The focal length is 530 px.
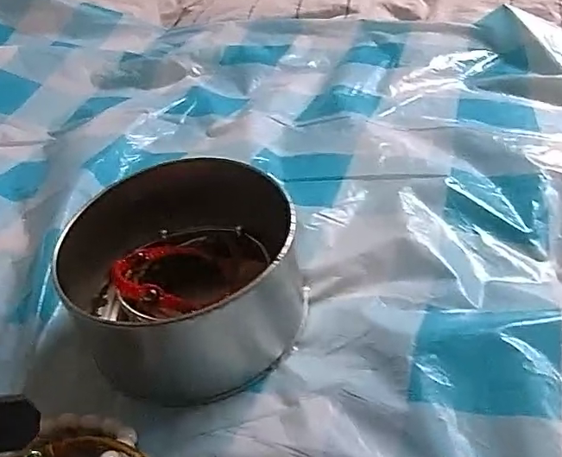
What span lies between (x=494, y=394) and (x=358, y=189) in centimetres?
14.3

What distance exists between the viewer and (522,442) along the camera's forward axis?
5.92 inches

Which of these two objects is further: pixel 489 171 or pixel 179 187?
pixel 489 171

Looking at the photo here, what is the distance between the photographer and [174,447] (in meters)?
0.178

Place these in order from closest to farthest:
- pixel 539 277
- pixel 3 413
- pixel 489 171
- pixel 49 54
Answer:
pixel 3 413 < pixel 539 277 < pixel 489 171 < pixel 49 54

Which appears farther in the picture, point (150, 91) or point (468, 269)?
point (150, 91)

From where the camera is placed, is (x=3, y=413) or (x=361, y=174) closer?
(x=3, y=413)

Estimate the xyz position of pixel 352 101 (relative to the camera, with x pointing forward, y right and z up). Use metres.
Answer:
(0.384, 0.051, 0.095)

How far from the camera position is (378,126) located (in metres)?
0.340

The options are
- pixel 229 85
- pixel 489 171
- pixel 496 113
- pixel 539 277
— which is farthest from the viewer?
pixel 229 85

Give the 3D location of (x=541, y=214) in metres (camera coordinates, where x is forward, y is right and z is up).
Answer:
(0.251, 0.132, 0.012)

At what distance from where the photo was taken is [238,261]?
232 mm

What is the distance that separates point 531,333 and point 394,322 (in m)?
0.055

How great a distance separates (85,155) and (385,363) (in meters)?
0.243

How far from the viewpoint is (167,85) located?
468 millimetres

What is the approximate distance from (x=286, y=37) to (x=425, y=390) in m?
0.433

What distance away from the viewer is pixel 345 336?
0.676 ft

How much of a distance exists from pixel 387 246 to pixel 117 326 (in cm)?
13.0

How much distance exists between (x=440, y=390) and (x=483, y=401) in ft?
0.053

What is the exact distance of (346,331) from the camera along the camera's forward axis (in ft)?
0.683

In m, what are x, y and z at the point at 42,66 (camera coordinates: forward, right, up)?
(0.496, -0.244, 0.177)

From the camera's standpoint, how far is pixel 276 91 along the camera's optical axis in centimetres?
42.5

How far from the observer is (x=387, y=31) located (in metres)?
0.505
